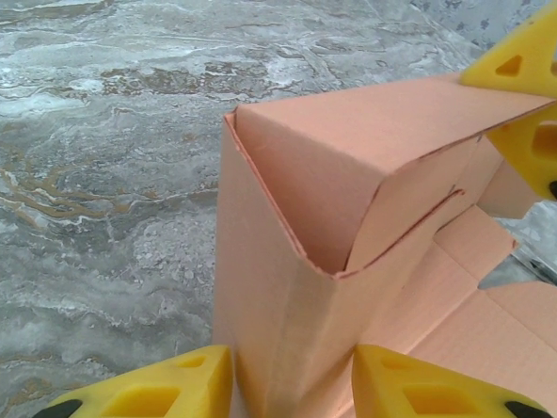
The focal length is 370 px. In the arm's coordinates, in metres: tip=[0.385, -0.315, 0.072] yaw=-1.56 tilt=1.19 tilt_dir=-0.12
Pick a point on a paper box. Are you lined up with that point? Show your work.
Paper box: pixel (355, 237)
Where the gripper would land, going straight down: (291, 365)
Gap right in the image ≈ -0.007 m (as if seen from straight overhead; perspective puts the point's pixel right of the landing spot)
Gap up in the image ≈ -0.001 m
Image right, in the arm's axes = (cos(yaw), sin(yaw)) = (cos(-1.56), sin(-1.56)) = (0.011, -1.000)
Image up, in the arm's axes = (-sin(yaw), cos(yaw)) = (1.000, 0.011)
Move = gap right · image right + gap up · image up = -0.007 · (0.011, -1.000) + (-0.001) · (1.000, 0.011) = (-0.001, 0.007) m
Target = tip + move = (0.385, -0.315) + (-0.001, 0.007) = (0.384, -0.308) m
Length of the move = √((-0.001)² + 0.007²) = 0.007 m
Lined up (within 0.02 m)? 0.007 < 0.02, so yes
